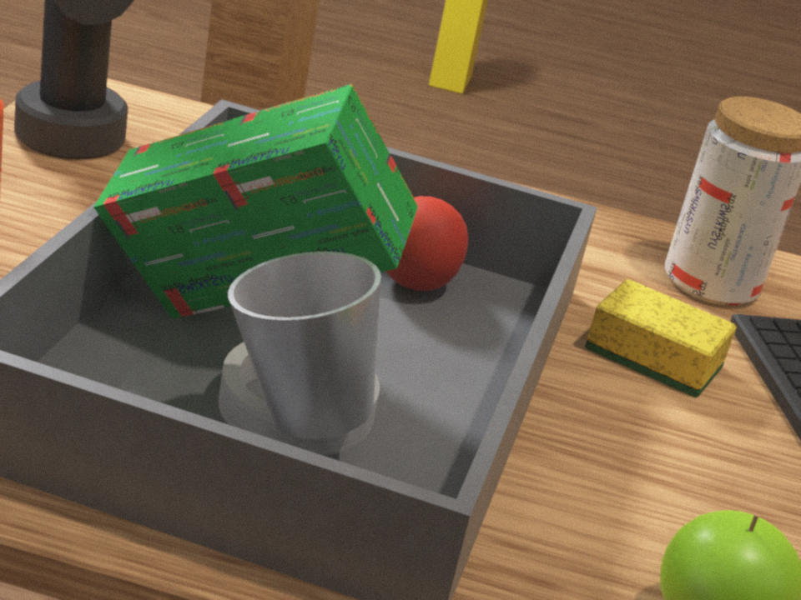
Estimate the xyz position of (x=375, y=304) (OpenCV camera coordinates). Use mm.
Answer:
(-14, 3, 765)

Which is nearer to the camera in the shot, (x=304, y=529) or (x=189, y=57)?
(x=304, y=529)

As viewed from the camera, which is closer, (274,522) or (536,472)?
(274,522)

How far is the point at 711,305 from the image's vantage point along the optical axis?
42.95 inches

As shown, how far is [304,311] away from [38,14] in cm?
304.2

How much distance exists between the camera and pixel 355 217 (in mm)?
834

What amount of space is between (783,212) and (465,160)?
7.467 feet

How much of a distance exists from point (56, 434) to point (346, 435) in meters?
0.176

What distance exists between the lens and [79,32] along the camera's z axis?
107.3cm

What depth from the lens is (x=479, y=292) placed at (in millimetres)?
1035

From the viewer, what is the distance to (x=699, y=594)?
2.351 feet

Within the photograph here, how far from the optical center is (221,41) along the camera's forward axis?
7.424 feet

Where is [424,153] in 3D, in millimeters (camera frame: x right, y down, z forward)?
(56, -347, 3304)

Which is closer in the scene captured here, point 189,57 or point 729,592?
point 729,592

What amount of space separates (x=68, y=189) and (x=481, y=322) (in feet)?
1.095

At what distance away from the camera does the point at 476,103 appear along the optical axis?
3.643m

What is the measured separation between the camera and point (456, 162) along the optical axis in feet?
10.802
